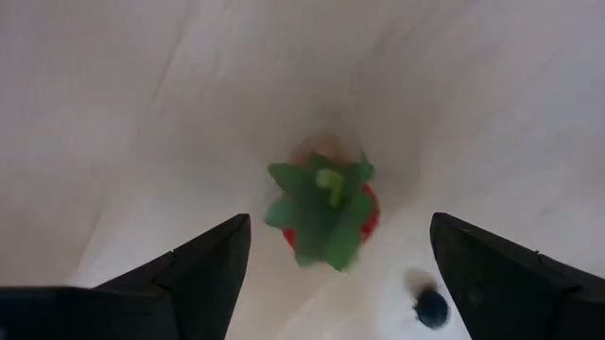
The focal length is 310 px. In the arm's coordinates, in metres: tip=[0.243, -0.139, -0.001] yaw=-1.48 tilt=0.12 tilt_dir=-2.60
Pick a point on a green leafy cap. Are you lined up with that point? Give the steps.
Green leafy cap: pixel (324, 204)
Going straight down, the gripper lands at: (330, 213)
Offset right in the picture ~ -0.003 m
Offset up in the picture ~ 0.009 m
Picture right, in the arm's axes = (cos(yaw), sin(yaw)) = (cos(-1.48), sin(-1.48)) = (0.091, -0.996)
Picture up, in the arm's axes = (-sin(yaw), cos(yaw)) = (0.996, 0.091)
Move = offset right * picture right + offset up * picture up = -0.003 * (0.091, -0.996) + 0.009 * (0.996, 0.091) = (0.009, 0.004) m
Goal = tip + move = (0.243, -0.139) + (0.009, 0.004) = (0.252, -0.135) m
Distance to move = sqrt(0.009**2 + 0.004**2) = 0.010 m
Lined up (within 0.02 m)? 0.010 < 0.02, so yes
